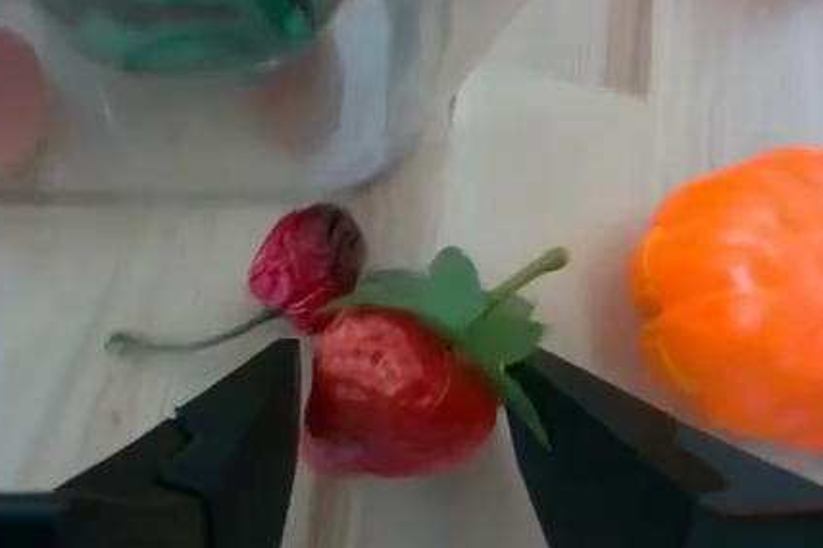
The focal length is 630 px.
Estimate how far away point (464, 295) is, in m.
0.099
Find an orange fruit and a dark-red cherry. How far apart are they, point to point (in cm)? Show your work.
Orange fruit: pixel (804, 298), depth ~ 9.5 cm
Dark-red cherry: pixel (304, 262), depth ~ 11.1 cm
Difference across the image ~ 7.8 cm
Depth difference = 11.1 - 9.5 = 1.6 cm
Total distance = sqrt(difference across the image**2 + depth difference**2) = sqrt(7.8**2 + 1.6**2) = 8.0 cm
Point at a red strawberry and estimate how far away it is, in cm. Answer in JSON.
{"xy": [391, 395], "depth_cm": 9.2}
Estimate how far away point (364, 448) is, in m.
0.096
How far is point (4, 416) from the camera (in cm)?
11.2
